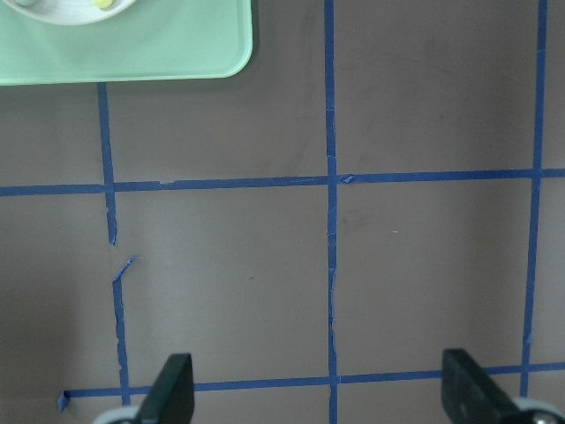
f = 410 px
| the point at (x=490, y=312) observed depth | 19.3 inches |
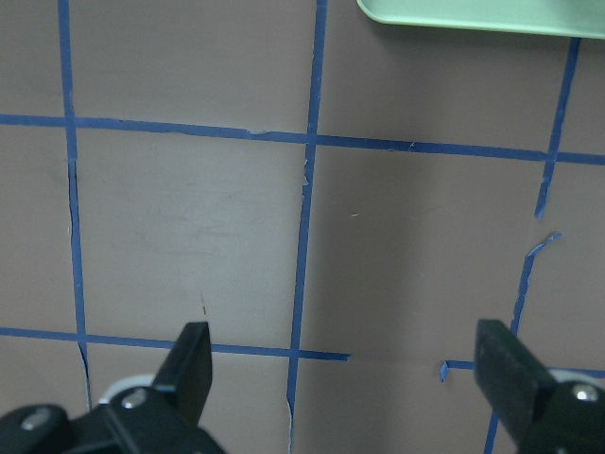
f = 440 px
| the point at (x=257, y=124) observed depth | 17.0 inches |
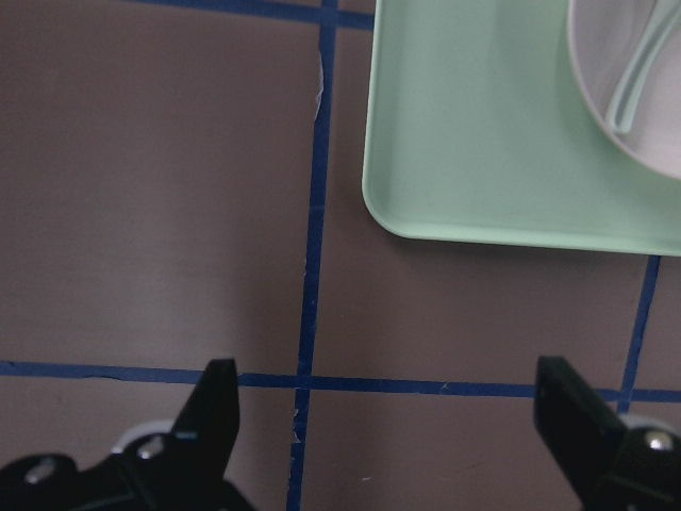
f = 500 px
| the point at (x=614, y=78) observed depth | 12.4 inches |
